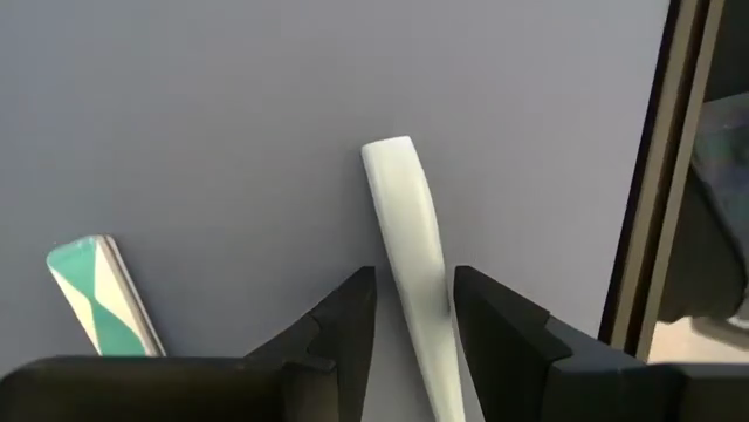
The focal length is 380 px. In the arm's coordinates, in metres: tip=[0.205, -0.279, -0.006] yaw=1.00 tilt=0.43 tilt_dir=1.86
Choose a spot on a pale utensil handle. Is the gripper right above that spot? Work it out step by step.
Pale utensil handle: pixel (410, 239)
Where the gripper would land: (412, 280)
Error right in the picture ≈ -0.003 m
Error up in the picture ≈ 0.012 m
Picture right, in the arm's axes = (cos(yaw), sin(yaw)) = (cos(1.00), sin(1.00)) = (0.540, 0.841)
Picture up, in the arm's axes = (-sin(yaw), cos(yaw)) = (-0.841, 0.540)
Move = error right × picture right + error up × picture up = -0.003 × (0.540, 0.841) + 0.012 × (-0.841, 0.540) = (-0.012, 0.004) m
New position = tip + move = (0.205, -0.279) + (-0.012, 0.004) = (0.193, -0.275) m
Distance to move = √((-0.012)² + 0.004²) = 0.013 m
Lined up (within 0.02 m)? 0.013 < 0.02, so yes
